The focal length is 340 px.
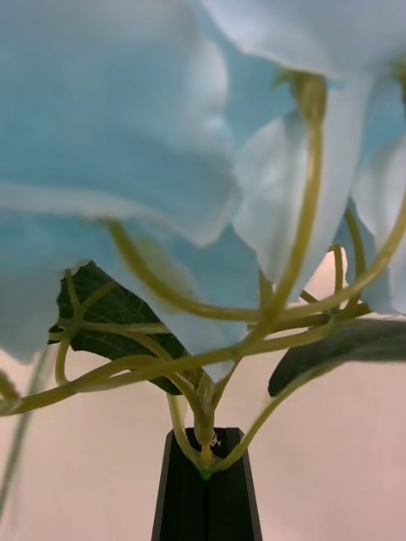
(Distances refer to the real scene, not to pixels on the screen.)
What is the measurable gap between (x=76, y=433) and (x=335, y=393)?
0.615 ft

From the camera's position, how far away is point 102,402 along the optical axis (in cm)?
24.3

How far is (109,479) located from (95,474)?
1.2 cm

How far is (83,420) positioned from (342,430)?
0.588ft

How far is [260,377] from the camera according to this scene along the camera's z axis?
0.201m

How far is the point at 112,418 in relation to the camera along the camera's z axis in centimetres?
23.9

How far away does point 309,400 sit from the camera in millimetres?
190

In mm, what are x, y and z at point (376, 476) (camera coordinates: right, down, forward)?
(90, 108, 176)

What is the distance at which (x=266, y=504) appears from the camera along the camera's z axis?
19.6 cm

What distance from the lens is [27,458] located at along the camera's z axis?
267 mm

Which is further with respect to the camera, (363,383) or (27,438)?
(27,438)

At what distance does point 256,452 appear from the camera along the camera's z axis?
0.199 meters

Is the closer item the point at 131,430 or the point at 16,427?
the point at 131,430

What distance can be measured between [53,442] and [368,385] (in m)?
0.230

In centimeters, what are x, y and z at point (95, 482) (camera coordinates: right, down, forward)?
(-7.8, 15.3, 24.1)

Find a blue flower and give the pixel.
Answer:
(126,124)

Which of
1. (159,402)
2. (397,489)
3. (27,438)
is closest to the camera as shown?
(397,489)

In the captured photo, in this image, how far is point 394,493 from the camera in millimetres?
172
